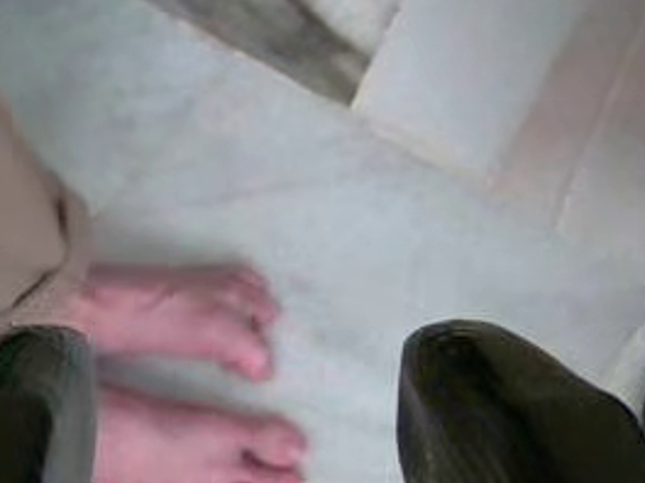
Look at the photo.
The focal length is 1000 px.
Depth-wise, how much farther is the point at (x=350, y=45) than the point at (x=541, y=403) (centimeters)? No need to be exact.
62

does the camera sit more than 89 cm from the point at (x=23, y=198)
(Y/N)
N

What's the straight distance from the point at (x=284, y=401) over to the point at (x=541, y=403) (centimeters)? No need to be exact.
59

